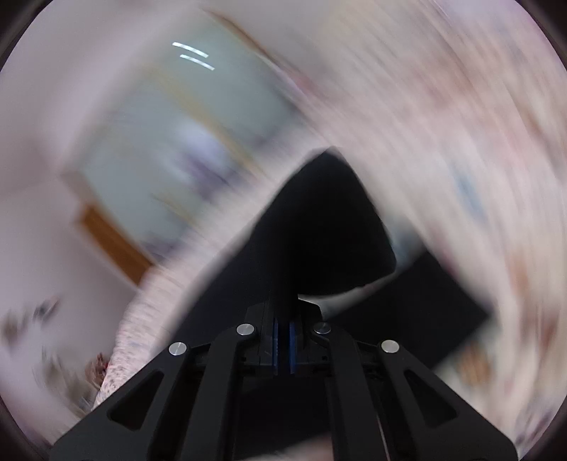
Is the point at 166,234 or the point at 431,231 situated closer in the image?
the point at 431,231

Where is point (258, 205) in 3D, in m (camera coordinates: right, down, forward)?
(-0.095, -0.093, 0.798)

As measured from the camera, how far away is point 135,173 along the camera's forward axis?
190.1cm

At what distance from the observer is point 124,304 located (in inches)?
98.91

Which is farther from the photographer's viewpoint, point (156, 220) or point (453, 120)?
point (156, 220)

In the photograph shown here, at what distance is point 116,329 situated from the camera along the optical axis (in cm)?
207.2

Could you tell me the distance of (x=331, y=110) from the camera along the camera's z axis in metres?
0.883

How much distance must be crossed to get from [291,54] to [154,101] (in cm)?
142.3

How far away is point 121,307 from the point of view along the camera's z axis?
2.418 m

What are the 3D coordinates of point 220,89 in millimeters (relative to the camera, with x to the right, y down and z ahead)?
(-622, -1388, 1761)

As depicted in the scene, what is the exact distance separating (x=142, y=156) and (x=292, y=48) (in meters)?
1.789

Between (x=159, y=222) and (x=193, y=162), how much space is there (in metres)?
0.776

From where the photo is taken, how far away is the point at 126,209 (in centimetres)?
201.9

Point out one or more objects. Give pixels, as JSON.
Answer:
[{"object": "black pants", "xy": [330, 227]}]

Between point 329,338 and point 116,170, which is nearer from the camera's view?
point 329,338

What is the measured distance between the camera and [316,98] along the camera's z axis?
1.652m

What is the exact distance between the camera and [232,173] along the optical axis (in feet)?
6.909

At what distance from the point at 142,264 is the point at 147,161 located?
122.0 centimetres
